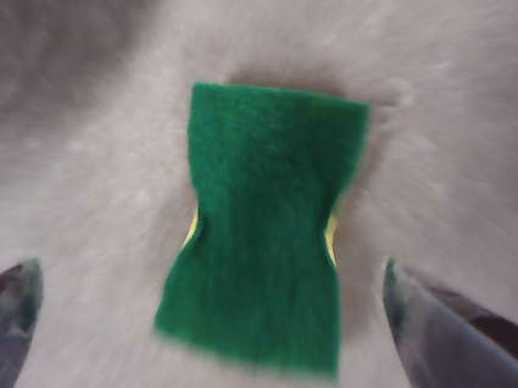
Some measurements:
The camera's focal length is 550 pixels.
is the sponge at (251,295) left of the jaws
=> No.
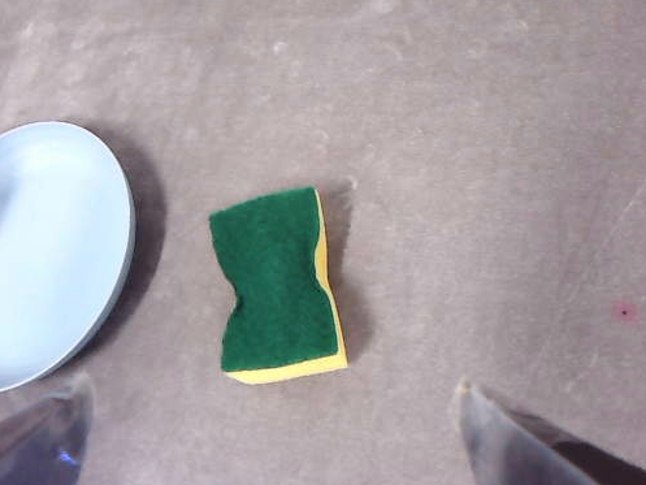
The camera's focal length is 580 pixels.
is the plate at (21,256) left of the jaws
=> Yes.
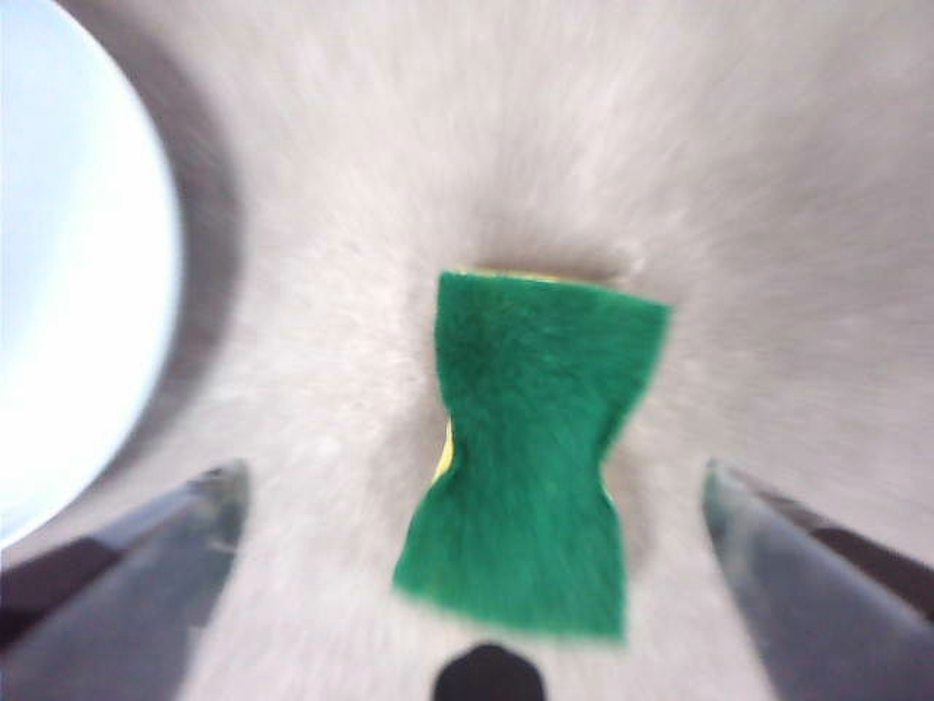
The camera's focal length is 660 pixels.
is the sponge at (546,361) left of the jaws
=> No.
